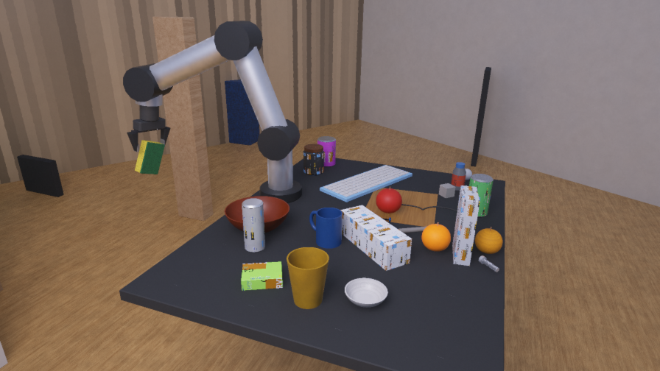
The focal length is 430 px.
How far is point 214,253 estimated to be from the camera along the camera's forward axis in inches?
43.36

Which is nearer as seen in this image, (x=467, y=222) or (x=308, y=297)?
(x=308, y=297)

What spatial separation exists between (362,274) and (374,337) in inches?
8.31

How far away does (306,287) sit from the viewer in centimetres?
87.3

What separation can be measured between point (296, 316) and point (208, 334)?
41.20 inches

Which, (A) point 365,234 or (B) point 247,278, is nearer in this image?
(B) point 247,278

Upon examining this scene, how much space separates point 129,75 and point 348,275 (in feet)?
3.042

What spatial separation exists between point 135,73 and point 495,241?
116.1 centimetres

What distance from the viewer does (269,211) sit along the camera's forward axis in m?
1.287

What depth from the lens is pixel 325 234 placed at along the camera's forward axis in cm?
111.9

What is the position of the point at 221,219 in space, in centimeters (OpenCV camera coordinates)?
(-32.4, 10.2, 127.8)

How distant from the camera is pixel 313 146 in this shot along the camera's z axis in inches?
63.69

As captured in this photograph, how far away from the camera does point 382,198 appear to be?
1.300 meters

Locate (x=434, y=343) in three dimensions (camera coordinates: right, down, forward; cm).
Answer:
(19.9, 30.0, 81.5)

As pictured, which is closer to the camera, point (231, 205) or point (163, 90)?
point (231, 205)

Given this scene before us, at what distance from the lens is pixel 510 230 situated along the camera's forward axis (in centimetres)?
266.0

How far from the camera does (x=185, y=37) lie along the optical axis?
2297 millimetres

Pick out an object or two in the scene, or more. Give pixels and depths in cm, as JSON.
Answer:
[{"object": "can", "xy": [253, 225], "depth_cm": 107.4}, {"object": "jar", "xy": [313, 159], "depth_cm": 160.0}, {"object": "box", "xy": [465, 225], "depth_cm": 102.7}, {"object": "cube", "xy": [447, 191], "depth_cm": 144.0}]
